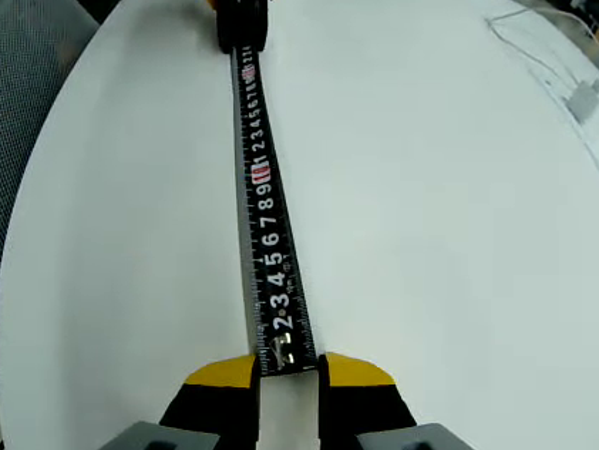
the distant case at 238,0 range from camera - 0.189 m
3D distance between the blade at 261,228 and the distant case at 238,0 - 0.187 m
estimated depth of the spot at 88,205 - 0.150 m
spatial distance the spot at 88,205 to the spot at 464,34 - 0.444 m
